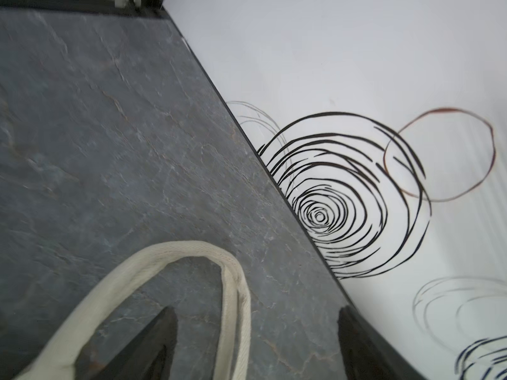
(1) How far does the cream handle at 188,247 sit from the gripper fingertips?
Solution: 133 mm.
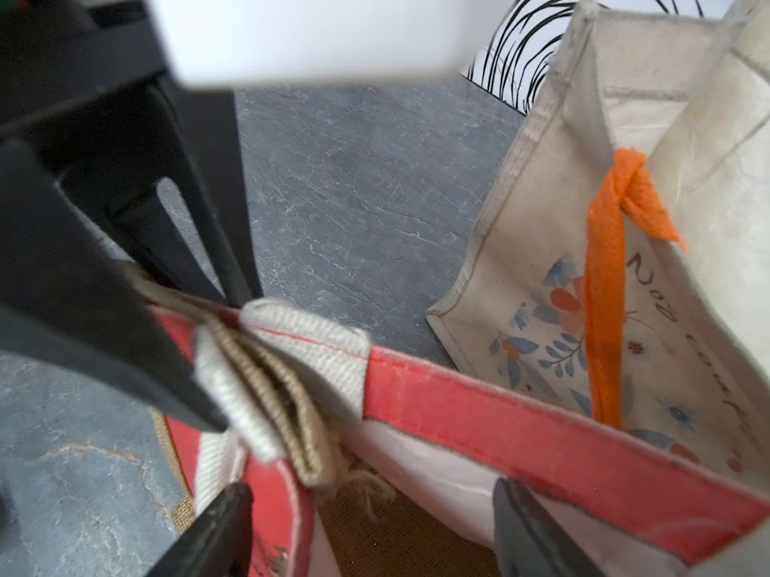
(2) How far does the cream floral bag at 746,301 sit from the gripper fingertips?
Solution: 239 mm.
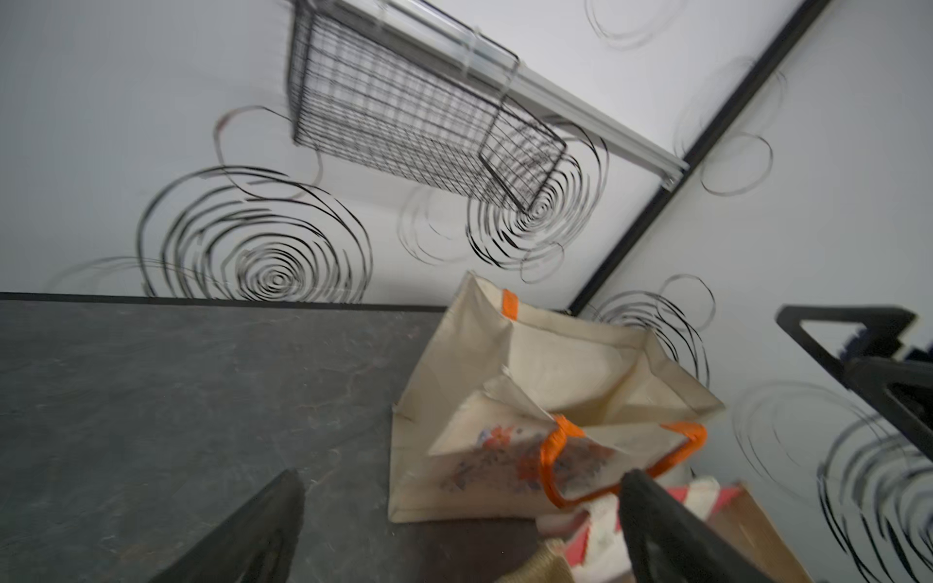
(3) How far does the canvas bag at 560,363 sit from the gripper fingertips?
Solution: 391 mm.
